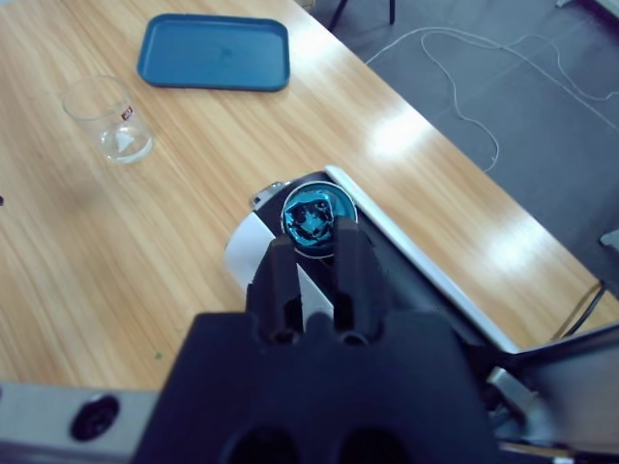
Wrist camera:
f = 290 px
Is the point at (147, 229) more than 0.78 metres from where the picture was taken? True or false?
false
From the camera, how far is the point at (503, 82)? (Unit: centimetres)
177.3 centimetres
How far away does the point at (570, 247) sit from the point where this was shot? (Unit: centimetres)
138.6 centimetres
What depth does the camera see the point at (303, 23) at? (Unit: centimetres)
54.1 centimetres
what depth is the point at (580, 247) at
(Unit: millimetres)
1396 millimetres
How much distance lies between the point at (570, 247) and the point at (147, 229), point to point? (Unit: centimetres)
177.6 centimetres
